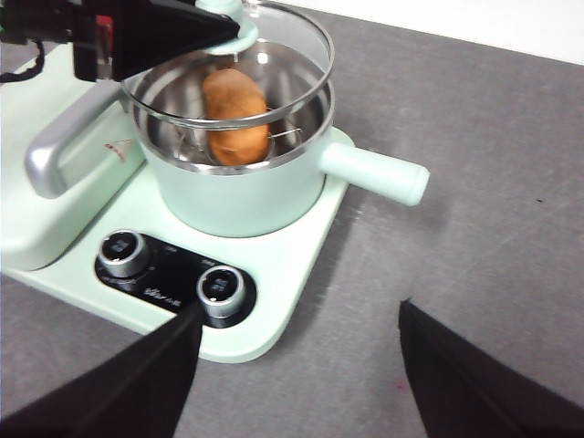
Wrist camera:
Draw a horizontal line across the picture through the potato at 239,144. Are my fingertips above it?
No.
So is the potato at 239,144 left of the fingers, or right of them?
Left.
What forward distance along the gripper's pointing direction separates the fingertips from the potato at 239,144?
20.8 centimetres.
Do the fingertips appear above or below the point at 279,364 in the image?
Above.
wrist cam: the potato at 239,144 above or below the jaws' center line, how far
1.1 centimetres up.
